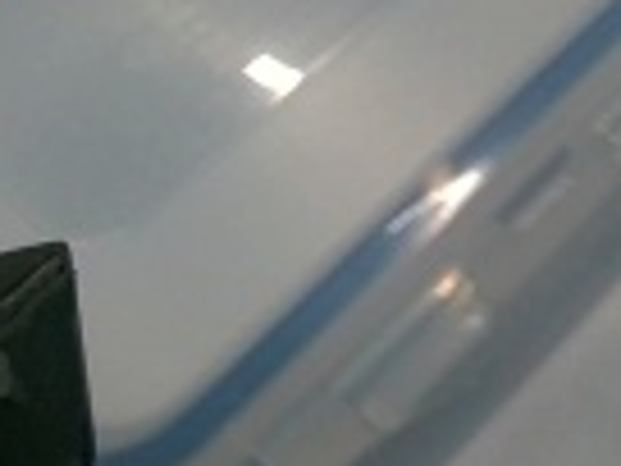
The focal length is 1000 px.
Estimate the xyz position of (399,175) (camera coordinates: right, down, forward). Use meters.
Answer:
(0.011, -0.007, 0.115)

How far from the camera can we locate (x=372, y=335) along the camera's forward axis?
0.11m

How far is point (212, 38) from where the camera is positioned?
5.21 inches

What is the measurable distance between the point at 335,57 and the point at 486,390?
0.07 meters

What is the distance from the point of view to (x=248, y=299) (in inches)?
4.46

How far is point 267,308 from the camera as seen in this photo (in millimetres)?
112

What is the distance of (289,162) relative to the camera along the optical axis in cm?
12.0

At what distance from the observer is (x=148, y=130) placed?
0.13m

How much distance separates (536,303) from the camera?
17.3 cm

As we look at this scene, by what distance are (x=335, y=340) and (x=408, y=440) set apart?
63mm

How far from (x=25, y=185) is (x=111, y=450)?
0.04 metres

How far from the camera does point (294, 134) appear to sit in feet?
0.40

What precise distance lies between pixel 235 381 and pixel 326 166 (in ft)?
0.09

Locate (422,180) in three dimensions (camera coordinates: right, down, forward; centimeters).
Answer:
(1.3, -0.6, 11.4)

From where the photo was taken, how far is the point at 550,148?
0.12m

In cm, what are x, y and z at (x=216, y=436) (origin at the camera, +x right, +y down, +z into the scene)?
(-0.9, 2.2, 10.9)

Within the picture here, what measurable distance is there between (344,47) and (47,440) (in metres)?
0.06
